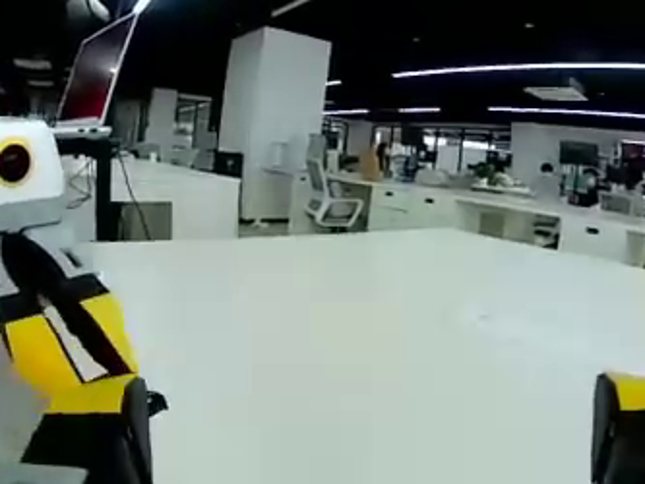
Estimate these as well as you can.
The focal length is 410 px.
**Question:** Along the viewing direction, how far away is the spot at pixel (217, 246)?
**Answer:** 66.4cm or so.

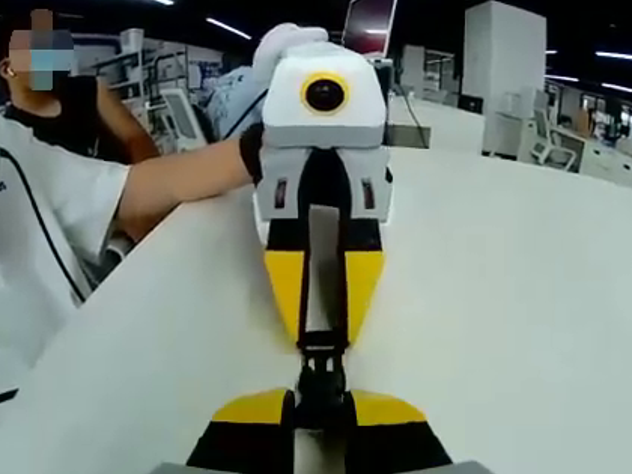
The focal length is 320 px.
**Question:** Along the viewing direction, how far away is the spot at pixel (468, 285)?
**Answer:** 20.6cm or so.

